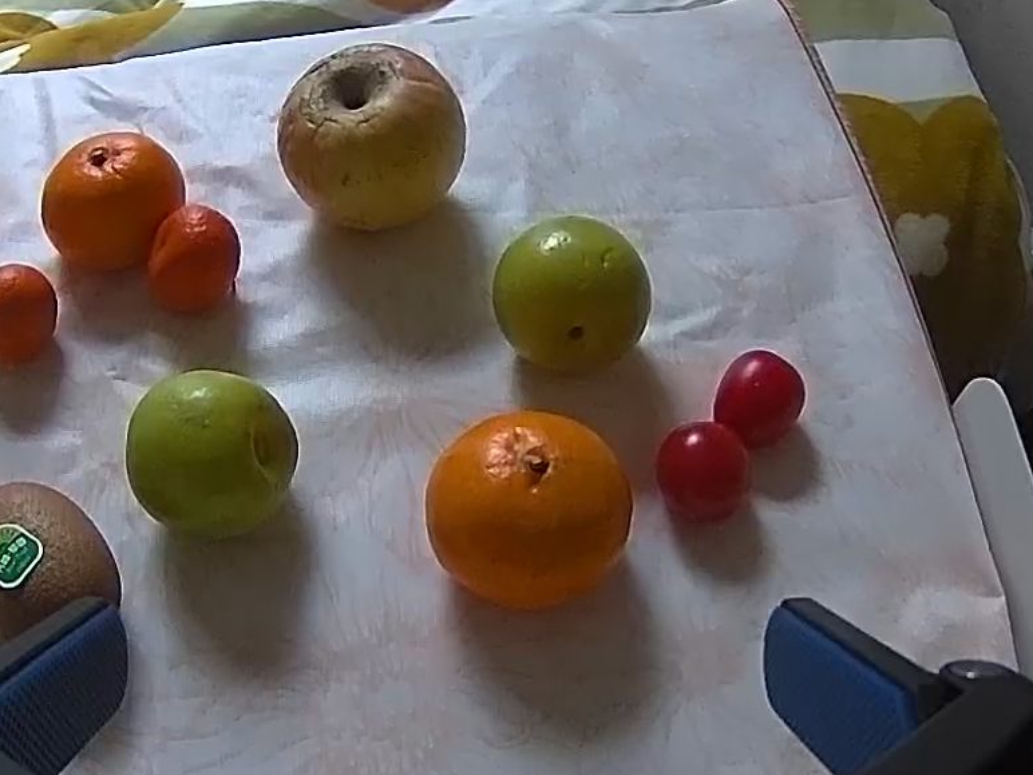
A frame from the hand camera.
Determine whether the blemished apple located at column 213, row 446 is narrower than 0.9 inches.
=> No.
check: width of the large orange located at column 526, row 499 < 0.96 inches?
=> No.
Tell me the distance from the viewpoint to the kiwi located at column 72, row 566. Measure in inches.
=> 10.9
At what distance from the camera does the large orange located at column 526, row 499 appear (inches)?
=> 10.9
